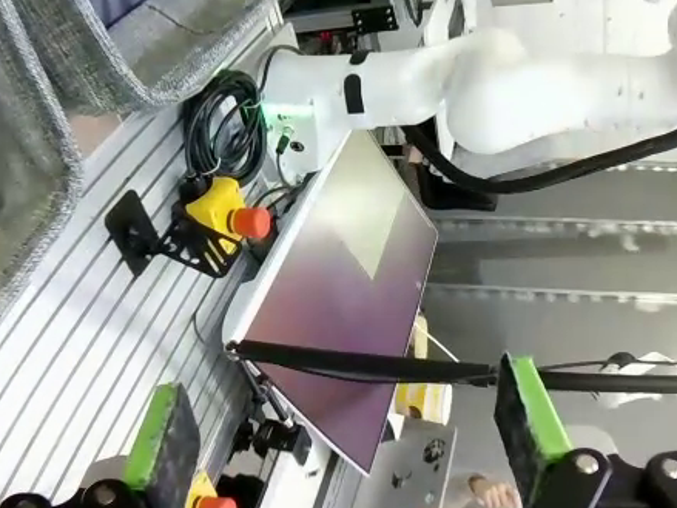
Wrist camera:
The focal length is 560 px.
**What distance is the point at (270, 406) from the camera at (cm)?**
The depth is 79.7 cm.

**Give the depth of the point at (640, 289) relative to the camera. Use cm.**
That's 291.3 cm.

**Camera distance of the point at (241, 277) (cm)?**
81.1 cm or so.

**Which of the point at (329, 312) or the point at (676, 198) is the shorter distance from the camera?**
Going with the point at (329, 312).

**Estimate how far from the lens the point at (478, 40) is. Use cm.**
Maybe 70.7 cm.

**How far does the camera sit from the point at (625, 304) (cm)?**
I'd estimate 288.7 cm.

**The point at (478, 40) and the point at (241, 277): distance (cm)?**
About 47.6 cm apart.

